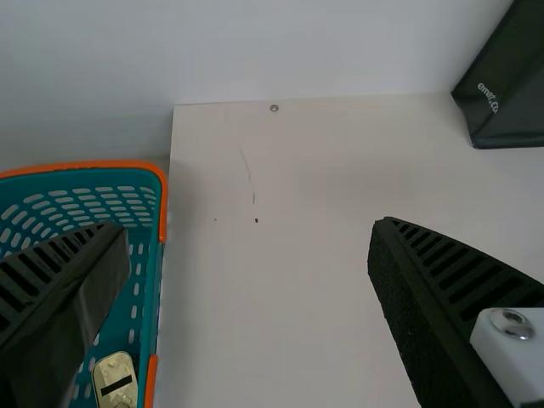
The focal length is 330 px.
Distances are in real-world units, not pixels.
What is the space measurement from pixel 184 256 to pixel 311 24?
1.184 feet

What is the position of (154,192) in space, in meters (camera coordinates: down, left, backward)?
(-0.009, 0.174, -0.490)

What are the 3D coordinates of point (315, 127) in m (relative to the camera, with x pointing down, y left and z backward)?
(-0.119, -0.072, -0.549)

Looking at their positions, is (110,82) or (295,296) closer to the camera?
(295,296)

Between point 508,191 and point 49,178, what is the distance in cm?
67.3

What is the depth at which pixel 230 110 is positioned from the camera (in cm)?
56.1

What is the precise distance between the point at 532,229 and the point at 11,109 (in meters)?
0.822

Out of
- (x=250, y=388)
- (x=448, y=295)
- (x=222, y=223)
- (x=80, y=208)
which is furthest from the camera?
(x=80, y=208)

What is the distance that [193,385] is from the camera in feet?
1.233

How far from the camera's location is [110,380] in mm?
455

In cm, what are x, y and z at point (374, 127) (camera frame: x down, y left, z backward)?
(-11.9, -17.0, -55.1)

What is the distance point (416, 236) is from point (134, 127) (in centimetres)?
59.4

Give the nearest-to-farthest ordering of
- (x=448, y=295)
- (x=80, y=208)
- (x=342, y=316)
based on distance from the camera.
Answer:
(x=448, y=295) < (x=342, y=316) < (x=80, y=208)

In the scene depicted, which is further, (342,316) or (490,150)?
(490,150)

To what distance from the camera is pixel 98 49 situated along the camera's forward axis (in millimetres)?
457

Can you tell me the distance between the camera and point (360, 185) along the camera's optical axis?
0.500 m

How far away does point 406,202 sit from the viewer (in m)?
0.489

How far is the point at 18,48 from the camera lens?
1.460 feet

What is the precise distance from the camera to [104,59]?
47.2 centimetres

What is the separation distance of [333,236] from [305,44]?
0.922 feet

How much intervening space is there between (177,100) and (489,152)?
518 millimetres

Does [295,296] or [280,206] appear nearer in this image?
[295,296]

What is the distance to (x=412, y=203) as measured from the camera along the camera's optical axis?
48.8 centimetres
